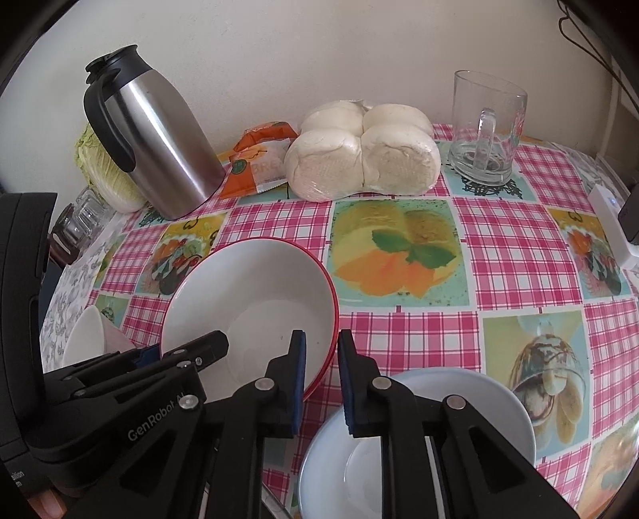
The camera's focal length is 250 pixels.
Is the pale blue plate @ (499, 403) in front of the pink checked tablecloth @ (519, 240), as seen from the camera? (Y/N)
Y

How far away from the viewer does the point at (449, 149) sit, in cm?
23.9 cm

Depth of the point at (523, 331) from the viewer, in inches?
5.2 in

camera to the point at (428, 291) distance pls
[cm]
17.0 cm

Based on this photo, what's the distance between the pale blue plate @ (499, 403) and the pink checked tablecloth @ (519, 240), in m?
0.161 m

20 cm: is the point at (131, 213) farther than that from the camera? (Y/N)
Y

